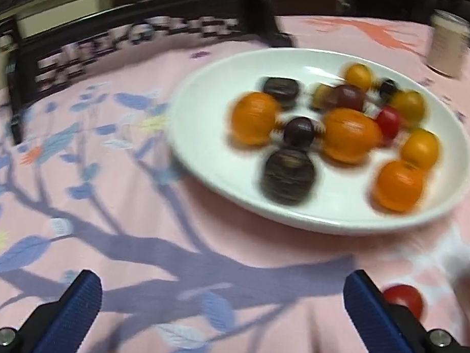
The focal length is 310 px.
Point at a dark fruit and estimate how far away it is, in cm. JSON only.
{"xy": [290, 174], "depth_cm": 19.0}
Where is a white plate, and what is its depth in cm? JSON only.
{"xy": [338, 204], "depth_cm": 20.0}
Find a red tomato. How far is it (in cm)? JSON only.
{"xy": [400, 294], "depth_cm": 13.0}
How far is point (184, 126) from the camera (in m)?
0.236
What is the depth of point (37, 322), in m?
0.075
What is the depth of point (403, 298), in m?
0.127
